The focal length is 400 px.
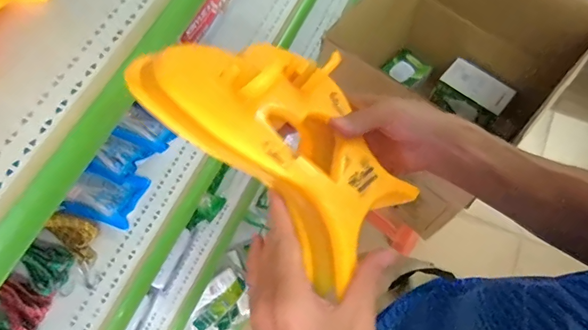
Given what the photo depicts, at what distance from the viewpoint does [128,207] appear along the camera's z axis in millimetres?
700

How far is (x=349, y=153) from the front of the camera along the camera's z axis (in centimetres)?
36.0

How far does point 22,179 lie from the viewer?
390 millimetres

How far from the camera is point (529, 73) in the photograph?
1043 mm

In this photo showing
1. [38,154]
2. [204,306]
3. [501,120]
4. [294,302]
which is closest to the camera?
[294,302]

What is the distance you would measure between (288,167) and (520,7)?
2.848 ft

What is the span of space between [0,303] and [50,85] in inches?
16.24

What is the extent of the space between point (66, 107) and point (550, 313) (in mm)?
460

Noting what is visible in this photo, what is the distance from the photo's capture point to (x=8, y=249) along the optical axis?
615 mm

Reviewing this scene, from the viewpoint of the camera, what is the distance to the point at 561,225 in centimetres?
38.9

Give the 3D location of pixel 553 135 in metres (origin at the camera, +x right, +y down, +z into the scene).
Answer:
(1.175, -0.134, 1.827)

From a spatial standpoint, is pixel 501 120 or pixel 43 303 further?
pixel 501 120

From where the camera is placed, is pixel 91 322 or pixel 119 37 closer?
pixel 119 37

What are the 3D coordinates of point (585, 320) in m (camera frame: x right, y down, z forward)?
(0.177, 0.094, 0.244)

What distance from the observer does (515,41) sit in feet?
3.272

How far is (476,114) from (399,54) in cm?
28.2

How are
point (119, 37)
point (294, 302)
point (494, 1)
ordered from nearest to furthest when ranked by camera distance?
point (294, 302) < point (119, 37) < point (494, 1)

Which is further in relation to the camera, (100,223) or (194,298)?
(194,298)

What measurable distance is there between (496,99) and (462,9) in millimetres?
245

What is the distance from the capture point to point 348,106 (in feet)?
1.299

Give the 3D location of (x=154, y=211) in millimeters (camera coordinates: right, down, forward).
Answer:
(-243, 81, 703)

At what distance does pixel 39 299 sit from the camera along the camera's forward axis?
0.634 metres

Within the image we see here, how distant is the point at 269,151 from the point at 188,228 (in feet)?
2.438
